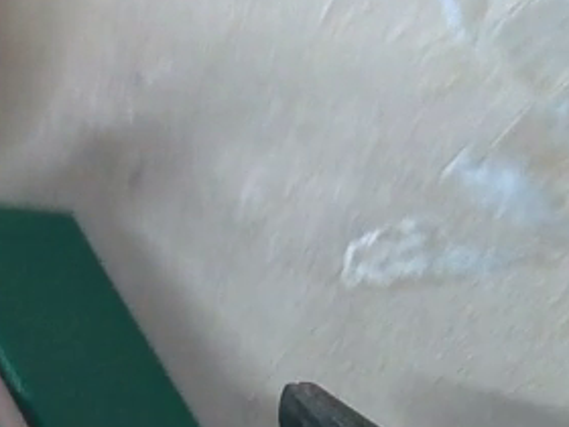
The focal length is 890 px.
The surface at x=352, y=7 is at a depth of 8 in.
The scene depth at the surface at x=208, y=23 is 8 in.
The distance from the surface at x=208, y=23 to the surface at x=102, y=320 is 3 in.
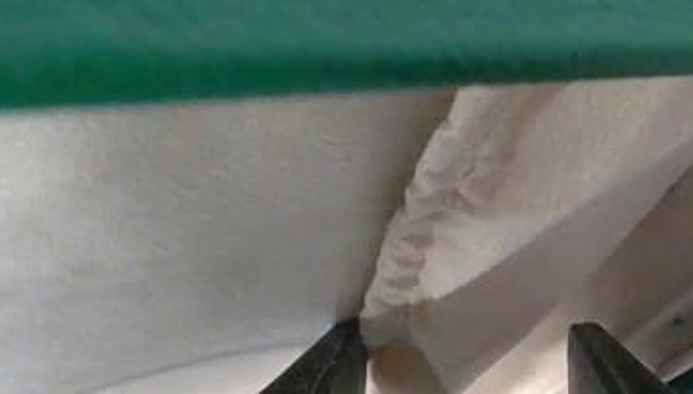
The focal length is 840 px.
The surface at x=523, y=110 is at a depth of 4 in.
The scene depth at the surface at x=549, y=154 is 4 in.
The distance from the surface at x=430, y=60 to the surface at x=523, y=110 is 2 in.
